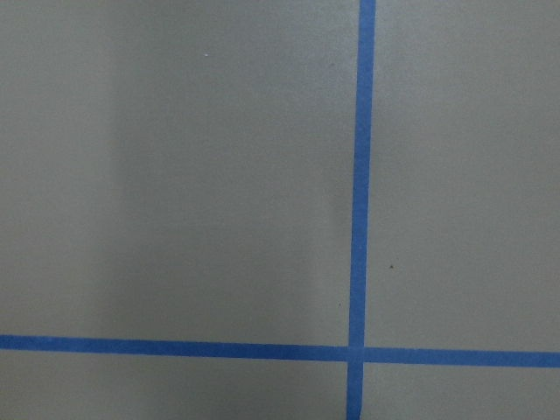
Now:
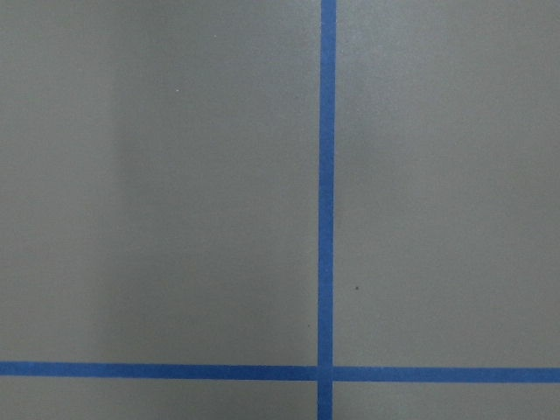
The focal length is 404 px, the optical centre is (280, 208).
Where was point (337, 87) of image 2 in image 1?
[376, 53]
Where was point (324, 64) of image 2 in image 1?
[362, 28]
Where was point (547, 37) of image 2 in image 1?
out of view
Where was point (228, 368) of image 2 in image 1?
[255, 347]
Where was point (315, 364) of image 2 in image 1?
[345, 344]
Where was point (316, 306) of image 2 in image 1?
[348, 285]
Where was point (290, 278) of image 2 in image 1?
[321, 255]
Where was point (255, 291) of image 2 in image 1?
[285, 268]
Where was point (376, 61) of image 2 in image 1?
[418, 26]
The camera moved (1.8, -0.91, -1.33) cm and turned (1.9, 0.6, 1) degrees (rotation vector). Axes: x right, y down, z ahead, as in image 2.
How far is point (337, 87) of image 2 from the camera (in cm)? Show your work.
Same point in image 1: (376, 53)
Lens distortion: small
Corrected for the turn = (376, 53) rotated by (-1.9, -0.6, -1) degrees = (368, 67)
Shift in x = 368 − 337 = 31 px
Pixels from centre = 368 − 280 = 88 px
Depth = (focal length × move right − pixels from centre × move ahead) / shift = (404 × 1.8 − 88 × (-1.33)) / 31 = (727.2 − (-117.04)) / 31 = 844.24 / 31 = 27.2 cm
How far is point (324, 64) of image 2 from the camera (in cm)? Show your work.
Same point in image 1: (362, 28)
Lens distortion: small
Corrected for the turn = (362, 28) rotated by (-1.9, -0.6, -1) degrees = (353, 43)
Shift in x = 353 − 324 = 29 px
Pixels from centre = 353 − 280 = 73 px
Depth = (focal length × move right − pixels from centre × move ahead) / shift = (404 × 1.8 − 73 × (-1.33)) / 29 = (727.2 − (-97.09)) / 29 = 824.29 / 29 = 28.4 cm
